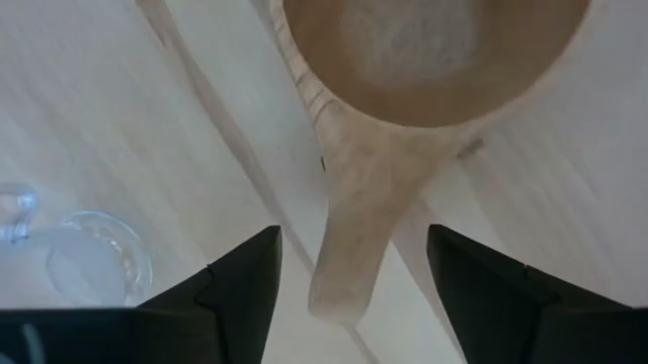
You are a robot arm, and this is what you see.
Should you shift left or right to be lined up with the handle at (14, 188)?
left

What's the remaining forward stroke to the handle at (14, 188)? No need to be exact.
8 centimetres

